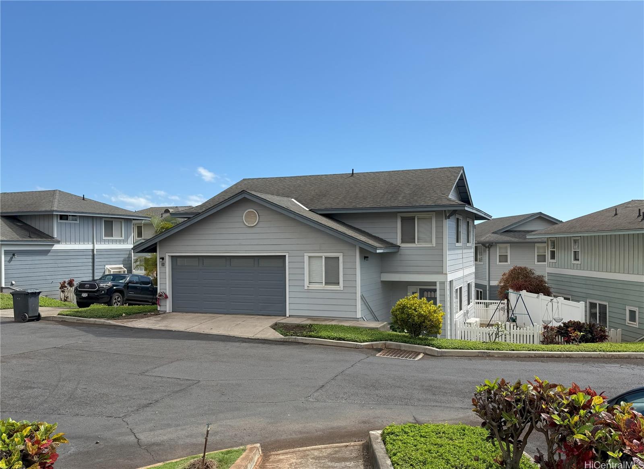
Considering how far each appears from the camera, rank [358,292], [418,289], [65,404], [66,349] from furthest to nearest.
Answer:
1. [418,289]
2. [358,292]
3. [66,349]
4. [65,404]

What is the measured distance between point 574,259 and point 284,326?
16.7m

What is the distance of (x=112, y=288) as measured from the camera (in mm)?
22812

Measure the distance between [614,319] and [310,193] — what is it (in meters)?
14.5

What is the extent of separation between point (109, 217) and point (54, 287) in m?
5.87

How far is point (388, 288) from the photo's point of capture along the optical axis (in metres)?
20.6

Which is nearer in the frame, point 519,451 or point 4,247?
point 519,451

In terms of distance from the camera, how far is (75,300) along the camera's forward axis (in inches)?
1018

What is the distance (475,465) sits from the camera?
218 inches

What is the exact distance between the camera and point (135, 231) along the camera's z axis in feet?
144

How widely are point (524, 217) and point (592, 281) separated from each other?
46.8 feet

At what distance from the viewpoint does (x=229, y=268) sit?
1894cm

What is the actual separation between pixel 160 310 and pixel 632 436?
1839 centimetres

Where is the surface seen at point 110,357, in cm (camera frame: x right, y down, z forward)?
(-530, 306, 1195)

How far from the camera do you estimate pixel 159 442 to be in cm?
678

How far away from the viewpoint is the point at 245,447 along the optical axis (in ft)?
20.8

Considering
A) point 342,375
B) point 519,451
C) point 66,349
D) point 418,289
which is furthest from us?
point 418,289

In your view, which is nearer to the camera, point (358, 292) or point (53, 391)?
point (53, 391)

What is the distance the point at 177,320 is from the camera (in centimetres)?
1772

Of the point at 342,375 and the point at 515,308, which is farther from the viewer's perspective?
the point at 515,308

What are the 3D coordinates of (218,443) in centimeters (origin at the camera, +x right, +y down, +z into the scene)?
(-146, 293, 672)

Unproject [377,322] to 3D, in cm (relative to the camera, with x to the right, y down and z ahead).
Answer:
(207, 325, 1775)

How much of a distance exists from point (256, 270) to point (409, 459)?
13.5 m
